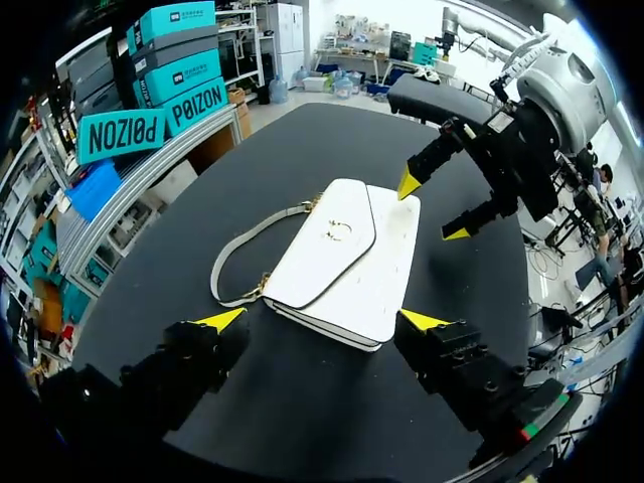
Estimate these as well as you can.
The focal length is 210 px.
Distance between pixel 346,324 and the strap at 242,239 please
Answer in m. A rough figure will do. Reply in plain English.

The strap at 242,239 lies at a distance from pixel 346,324 of about 0.20 metres.

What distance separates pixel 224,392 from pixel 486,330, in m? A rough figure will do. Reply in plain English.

Measured point to point, pixel 224,392 and pixel 486,330 are 0.34 metres apart.

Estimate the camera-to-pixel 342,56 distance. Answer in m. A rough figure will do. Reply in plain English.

From where the picture was taken, pixel 342,56 is about 3.28 metres away.

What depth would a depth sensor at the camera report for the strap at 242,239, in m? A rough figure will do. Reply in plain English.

The estimated depth of the strap at 242,239 from the camera is 0.30 metres.

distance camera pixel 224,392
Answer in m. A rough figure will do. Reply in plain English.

The depth of pixel 224,392 is 0.18 metres.

